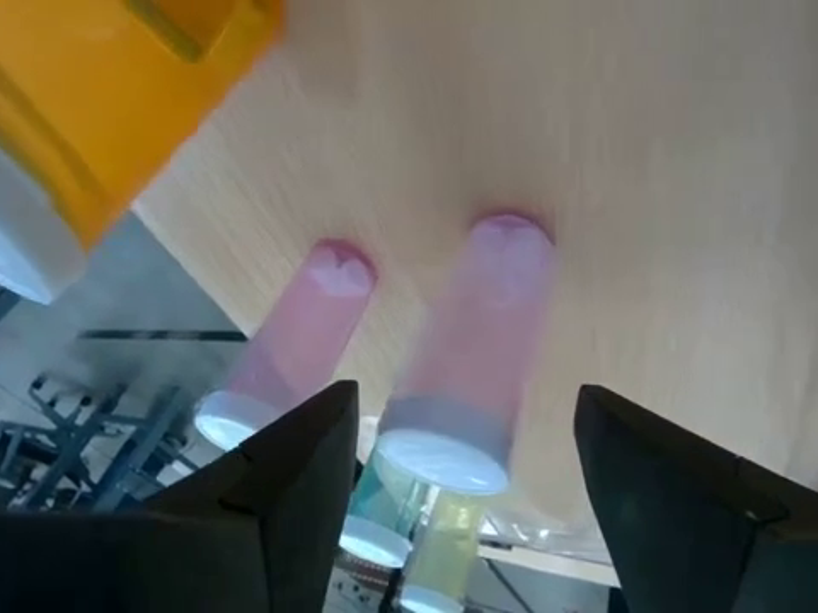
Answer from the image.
The end effector reaches the white cap at (232,414) with its fingertips after moving 5.4 centimeters left, 1.2 centimeters down and 1.7 centimeters forward.
With respect to the fingers, the pink bottle at (285,366) is located on the left.
Measured sideways from the fingers, the position of the orange bottle at (43,96) is 6.1 centimeters left.
Measured in the wrist cam image, the orange bottle at (43,96)'s vertical distance from the end effector's aim line is 5.7 centimeters up.
Seen from the camera, the orange bottle at (43,96) lies at a depth of 7.3 centimeters.
Along the camera's viewing axis, the pink bottle at (285,366) is 14.1 centimeters out.
